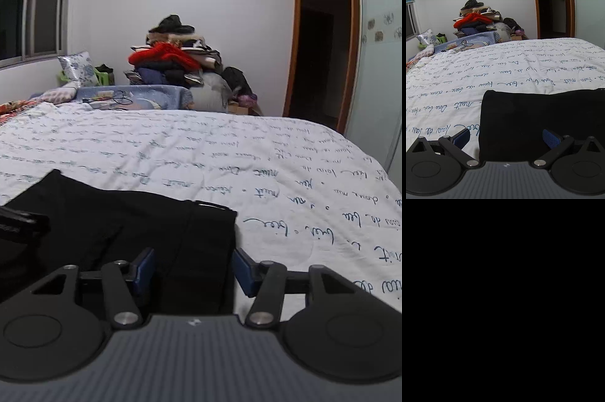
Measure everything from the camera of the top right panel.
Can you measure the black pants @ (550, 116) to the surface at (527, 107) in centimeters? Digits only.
4.3
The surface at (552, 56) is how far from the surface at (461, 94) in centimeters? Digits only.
35.0
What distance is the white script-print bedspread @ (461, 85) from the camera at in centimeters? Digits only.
30.9
